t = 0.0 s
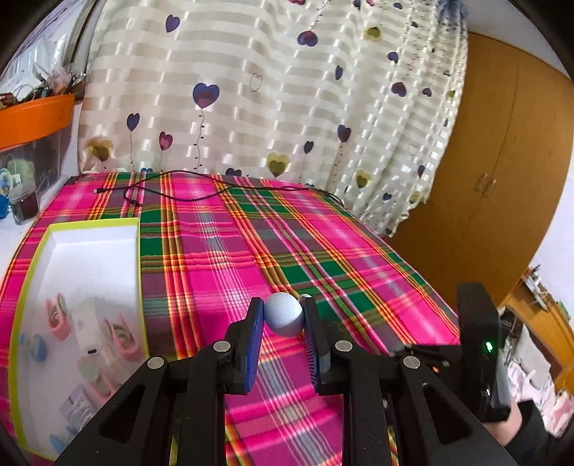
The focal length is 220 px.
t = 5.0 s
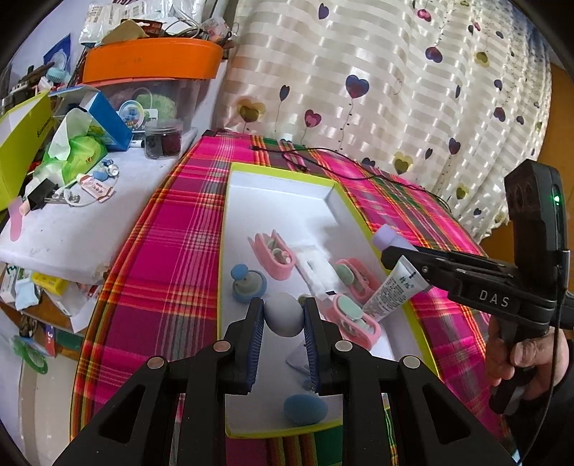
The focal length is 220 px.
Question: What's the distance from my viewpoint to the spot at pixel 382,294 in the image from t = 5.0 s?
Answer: 0.153 meters

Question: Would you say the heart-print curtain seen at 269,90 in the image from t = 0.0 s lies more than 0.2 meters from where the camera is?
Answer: yep

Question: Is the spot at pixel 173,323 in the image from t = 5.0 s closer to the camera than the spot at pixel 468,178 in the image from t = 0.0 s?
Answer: yep

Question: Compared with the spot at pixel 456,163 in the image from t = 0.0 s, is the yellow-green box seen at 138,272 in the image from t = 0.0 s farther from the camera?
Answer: nope

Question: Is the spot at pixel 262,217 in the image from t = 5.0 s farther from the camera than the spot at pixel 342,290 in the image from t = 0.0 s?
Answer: nope

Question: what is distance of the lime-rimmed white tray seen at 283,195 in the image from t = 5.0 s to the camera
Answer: 0.300 meters

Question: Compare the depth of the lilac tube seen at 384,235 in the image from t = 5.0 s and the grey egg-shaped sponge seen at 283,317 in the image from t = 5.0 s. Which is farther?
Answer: the lilac tube

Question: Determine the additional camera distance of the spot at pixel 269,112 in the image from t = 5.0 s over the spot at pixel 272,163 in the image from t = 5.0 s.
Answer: 0.081 meters

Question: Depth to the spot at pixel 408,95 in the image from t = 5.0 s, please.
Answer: 0.479 meters

